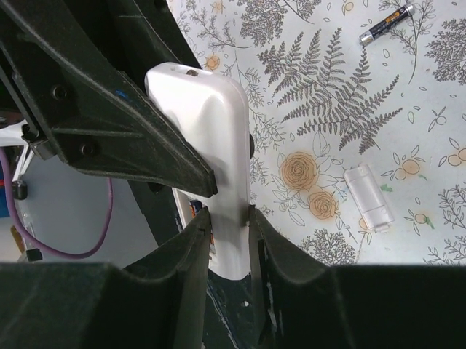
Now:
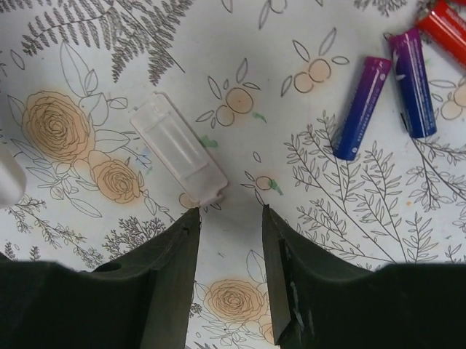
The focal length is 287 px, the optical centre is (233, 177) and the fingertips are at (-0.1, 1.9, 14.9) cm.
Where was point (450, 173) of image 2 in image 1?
out of view
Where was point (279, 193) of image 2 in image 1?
[432, 227]
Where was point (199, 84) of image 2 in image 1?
[387, 156]
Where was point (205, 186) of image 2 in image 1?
[378, 218]
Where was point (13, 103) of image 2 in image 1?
[280, 156]
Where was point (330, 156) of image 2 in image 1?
out of view
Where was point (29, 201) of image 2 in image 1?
[264, 209]
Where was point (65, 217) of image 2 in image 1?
[281, 223]
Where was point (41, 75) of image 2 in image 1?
[300, 144]
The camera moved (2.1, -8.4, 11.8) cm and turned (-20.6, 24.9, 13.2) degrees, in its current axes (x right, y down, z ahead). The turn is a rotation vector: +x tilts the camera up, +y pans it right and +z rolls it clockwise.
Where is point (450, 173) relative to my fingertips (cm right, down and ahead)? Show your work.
In image 1: out of view, so can't triangulate
Estimated depth: about 13.1 cm
Right of the camera: about 10.1 cm
Down from the camera: about -0.2 cm
Offset = (right, down, depth) - fingertips = (10.1, -0.2, 13.1) - (-0.1, 1.9, 14.9) = (10.2, -2.1, -1.8) cm
Between the fingers? no
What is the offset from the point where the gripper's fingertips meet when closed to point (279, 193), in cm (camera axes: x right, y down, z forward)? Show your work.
In image 1: (432, 227)
Lens distortion: small
Corrected for the turn = (432, 227) rotated by (20.6, -24.9, -13.2) degrees = (279, 95)
Shift in y = 95 - 193 = -98 px
Pixels from centre = 95 - 177 = -82 px
Depth = (focal length * move down - pixels from centre * move ahead) / shift = (287 * (-8.4) - (-82) * 11.8) / (-98) = (-2410.8 - (-967.6)) / (-98) = -1443.2 / (-98) = 14.7 cm
Right of the camera = (x - centre x) * depth / focal length = (279 - 233) * 14.7 / 287 = 2.4 cm
Down from the camera = (y - centre y) * depth / focal length = (193 - 177) * 14.7 / 287 = 0.8 cm
Offset = (right, down, depth) - fingertips = (2.4, 0.8, 14.7) - (-0.1, 1.9, 14.9) = (2.5, -1.1, -0.2) cm
Between the fingers? maybe
